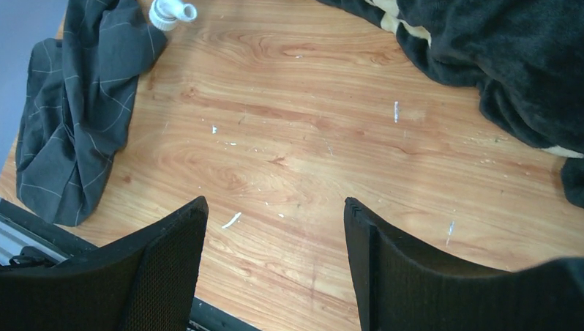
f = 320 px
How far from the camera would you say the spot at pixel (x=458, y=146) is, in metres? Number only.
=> 0.340
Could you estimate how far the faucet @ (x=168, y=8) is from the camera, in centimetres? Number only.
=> 38.3
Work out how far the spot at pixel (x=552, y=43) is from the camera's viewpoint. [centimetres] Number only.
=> 20.9
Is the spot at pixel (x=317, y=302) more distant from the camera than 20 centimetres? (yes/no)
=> yes
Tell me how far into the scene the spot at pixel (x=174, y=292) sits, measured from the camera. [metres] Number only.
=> 0.104
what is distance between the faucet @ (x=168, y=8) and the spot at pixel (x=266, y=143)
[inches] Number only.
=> 8.1
